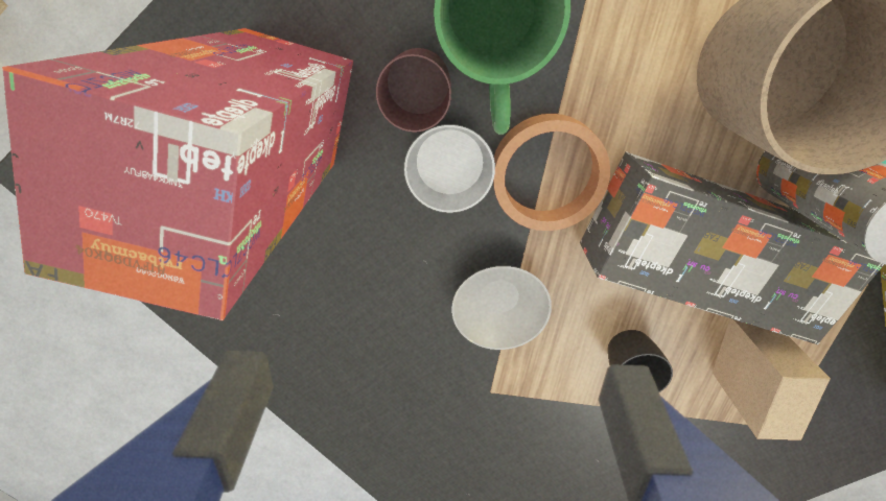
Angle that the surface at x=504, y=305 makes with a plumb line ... 90 deg
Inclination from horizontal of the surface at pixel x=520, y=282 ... 36 deg
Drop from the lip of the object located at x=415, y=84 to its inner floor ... 5 cm
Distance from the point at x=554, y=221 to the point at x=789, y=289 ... 19 cm
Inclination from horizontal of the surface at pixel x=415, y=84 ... 0 deg
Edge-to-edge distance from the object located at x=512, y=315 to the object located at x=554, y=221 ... 4 cm
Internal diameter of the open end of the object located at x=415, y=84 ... 5 cm
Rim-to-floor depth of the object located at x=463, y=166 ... 2 cm
